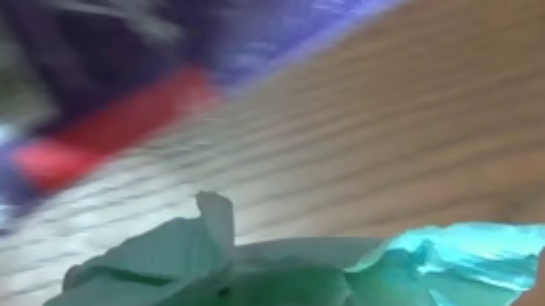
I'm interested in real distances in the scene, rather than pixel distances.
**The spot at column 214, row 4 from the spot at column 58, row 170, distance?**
Straight line: 6.1 cm.

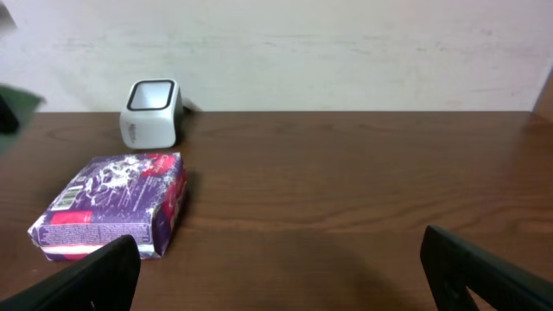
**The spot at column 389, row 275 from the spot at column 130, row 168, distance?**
Straight line: 29.7 cm.

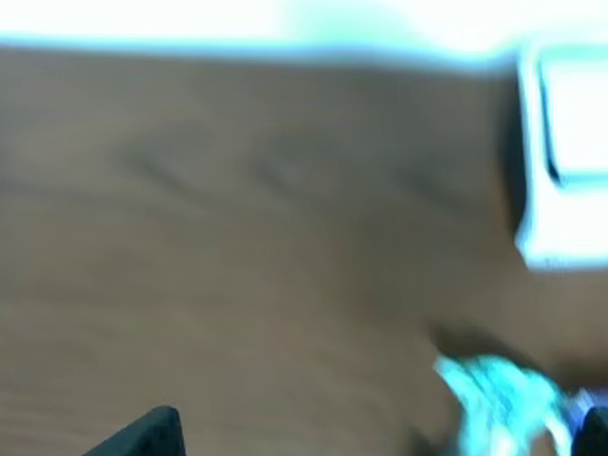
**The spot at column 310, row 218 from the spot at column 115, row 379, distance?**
Straight line: 15.8 cm.

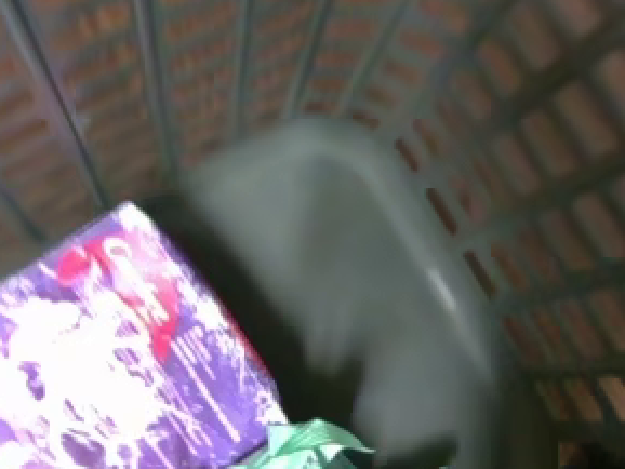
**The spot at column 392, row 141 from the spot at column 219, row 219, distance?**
Straight line: 9.5 cm.

